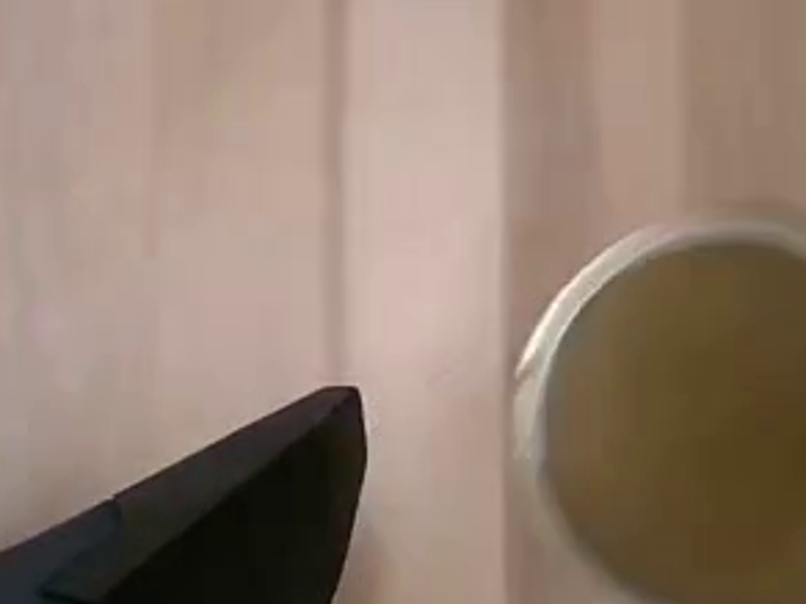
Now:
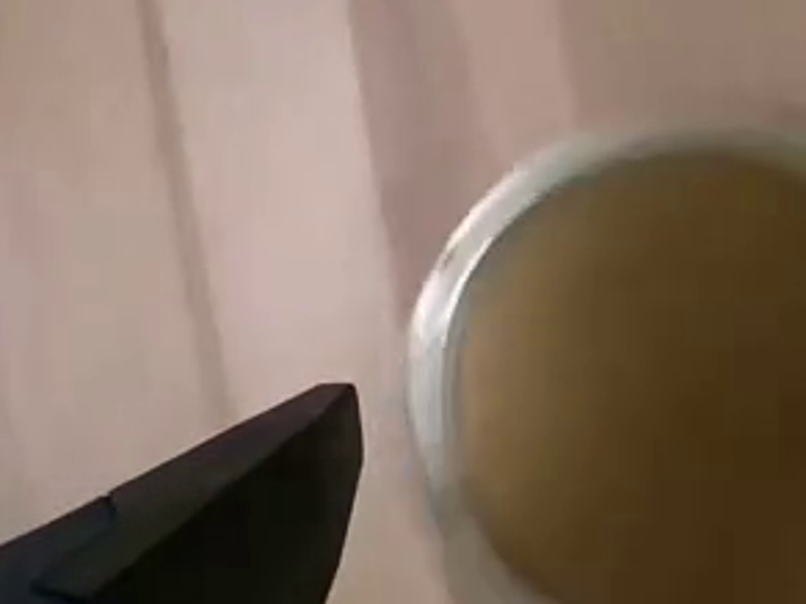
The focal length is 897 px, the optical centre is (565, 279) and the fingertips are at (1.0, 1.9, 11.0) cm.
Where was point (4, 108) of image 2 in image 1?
[197, 108]
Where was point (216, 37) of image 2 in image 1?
[388, 81]
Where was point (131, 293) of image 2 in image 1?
[279, 277]
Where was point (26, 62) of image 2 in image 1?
[223, 72]
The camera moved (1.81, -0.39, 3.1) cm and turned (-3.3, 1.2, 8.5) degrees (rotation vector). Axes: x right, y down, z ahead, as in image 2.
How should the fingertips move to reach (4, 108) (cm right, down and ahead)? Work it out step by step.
In image 1: (197, 108)
Lens distortion: small
Corrected for the turn = (197, 108) rotated by (3.3, -1.2, -8.5) degrees = (145, 111)
Shift in x = 145 - 4 = 141 px
Pixels from centre = 145 - 565 = -420 px
Depth = (focal length * move right - pixels from centre * move ahead) / shift = (897 * 1.81 - (-420) * 3.1) / 141 = (1623.57 - (-1302)) / 141 = 2925.57 / 141 = 20.7 cm
Right of the camera ~ -13.1 cm
Down from the camera ~ -4.0 cm
Offset = (right, down, depth) - fingertips = (-13.1, -4.0, 20.7) - (1.0, 1.9, 11.0) = (-14.1, -5.9, 9.7) cm
Between the fingers? no
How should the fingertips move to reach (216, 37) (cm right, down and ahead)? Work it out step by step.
In image 1: (388, 81)
Lens distortion: small
Corrected for the turn = (388, 81) rotated by (3.3, -1.2, -8.5) degrees = (334, 56)
Shift in x = 334 - 216 = 118 px
Pixels from centre = 334 - 565 = -231 px
Depth = (focal length * move right - pixels from centre * move ahead) / shift = (897 * 1.81 - (-231) * 3.1) / 118 = (1623.57 - (-716.1)) / 118 = 2339.67 / 118 = 19.8 cm
Right of the camera = (x - centre x) * depth / focal length = (216 - 565) * 19.8 / 897 = -7.7 cm
Down from the camera = (y - centre y) * depth / focal length = (37 - 279) * 19.8 / 897 = -5.3 cm
Offset = (right, down, depth) - fingertips = (-7.7, -5.3, 19.8) - (1.0, 1.9, 11.0) = (-8.7, -7.2, 8.8) cm
Between the fingers? no
